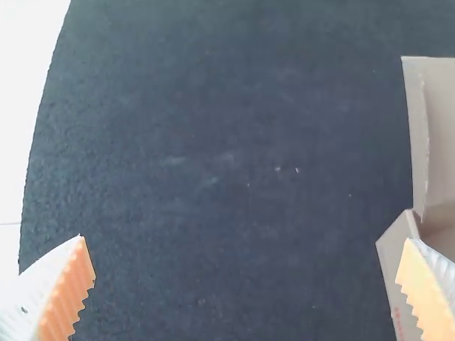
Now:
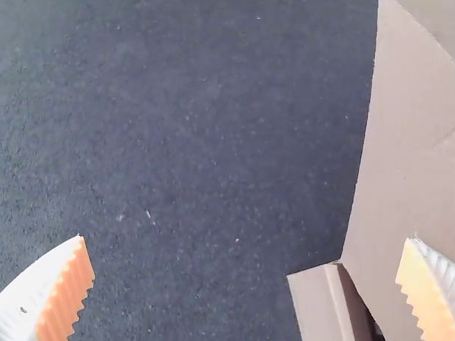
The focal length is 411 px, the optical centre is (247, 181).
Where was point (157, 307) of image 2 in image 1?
[293, 226]
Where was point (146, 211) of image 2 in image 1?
[296, 168]
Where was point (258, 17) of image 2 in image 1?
[374, 69]
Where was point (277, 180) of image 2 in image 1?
[378, 166]
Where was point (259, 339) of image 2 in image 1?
[355, 260]
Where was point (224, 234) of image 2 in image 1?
[343, 190]
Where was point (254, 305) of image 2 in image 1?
[356, 237]
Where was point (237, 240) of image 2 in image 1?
[350, 195]
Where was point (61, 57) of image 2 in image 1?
[242, 66]
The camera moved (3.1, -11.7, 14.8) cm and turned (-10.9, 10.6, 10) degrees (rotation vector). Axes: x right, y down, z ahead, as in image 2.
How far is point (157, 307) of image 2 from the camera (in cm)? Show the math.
Match in image 1: (293, 226)
Lens distortion: too large to triangulate
Depth ≈ 25.3 cm
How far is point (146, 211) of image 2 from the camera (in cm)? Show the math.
Match in image 1: (296, 168)
Lens distortion: small
Corrected for the turn = (296, 168) rotated by (10.9, -10.6, -10) degrees = (210, 87)
Disparity in y = 87 − 211 = -124 px
Pixels from centre = 87 − 181 = -94 px
Depth = (focal length × move down − pixels from centre × move ahead) / disparity = (411 × (-11.7) − (-94) × 14.8) / (-124) = (-4808.7 − (-1391.2)) / (-124) = -3417.5 / (-124) = 27.6 cm
